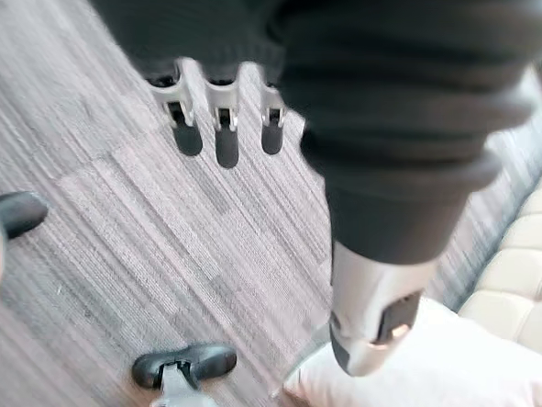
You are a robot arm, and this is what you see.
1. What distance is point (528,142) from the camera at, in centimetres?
approx. 121.6cm
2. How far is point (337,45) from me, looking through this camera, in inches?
approx. 2.0in
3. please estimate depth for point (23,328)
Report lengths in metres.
approx. 0.470m
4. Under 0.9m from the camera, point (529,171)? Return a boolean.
false
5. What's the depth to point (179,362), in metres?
approx. 0.523m
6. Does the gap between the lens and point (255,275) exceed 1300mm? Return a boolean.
false
